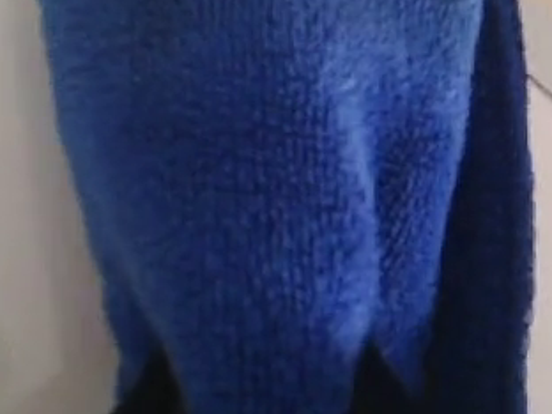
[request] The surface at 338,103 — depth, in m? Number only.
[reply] 0.096
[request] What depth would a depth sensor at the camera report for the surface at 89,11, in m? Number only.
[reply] 0.096
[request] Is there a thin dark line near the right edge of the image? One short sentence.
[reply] Yes, there's a short dark line at the right edge.
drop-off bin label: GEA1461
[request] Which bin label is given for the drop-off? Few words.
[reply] Bin GEA1461
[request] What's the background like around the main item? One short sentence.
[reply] It's a plain, pale off-white surface.
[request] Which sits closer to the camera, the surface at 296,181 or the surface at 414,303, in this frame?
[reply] surface at 296,181
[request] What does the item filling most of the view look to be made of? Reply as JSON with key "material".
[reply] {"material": "terry-like fabric"}
